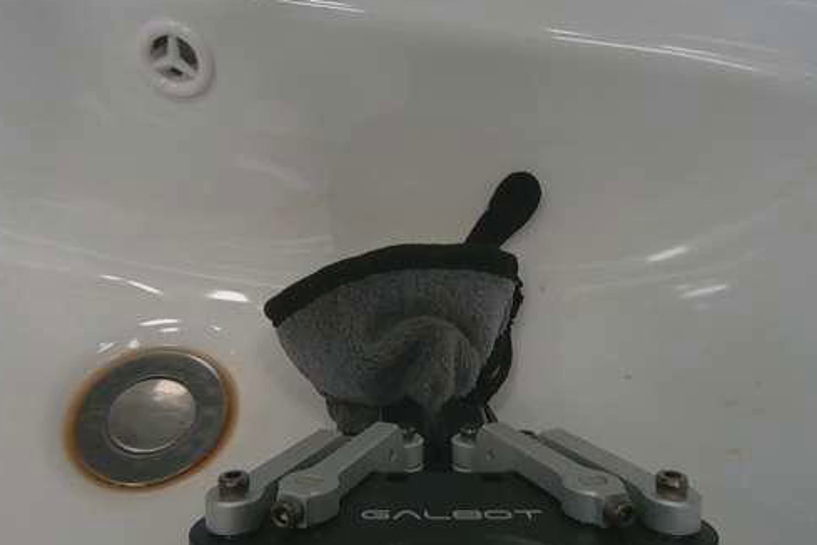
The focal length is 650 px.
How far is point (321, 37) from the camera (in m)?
0.228
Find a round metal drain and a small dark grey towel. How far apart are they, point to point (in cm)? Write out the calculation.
Round metal drain: pixel (154, 412), depth ~ 25.9 cm
Small dark grey towel: pixel (398, 328), depth ~ 20.3 cm
Offset in the image plane ~ 10.4 cm
Depth offset = 25.9 - 20.3 = 5.6 cm
Total distance = sqrt(offset in the image plane**2 + depth offset**2) = sqrt(10.4**2 + 5.6**2) = 11.8 cm
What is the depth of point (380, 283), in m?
0.211
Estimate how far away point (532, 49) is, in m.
0.218
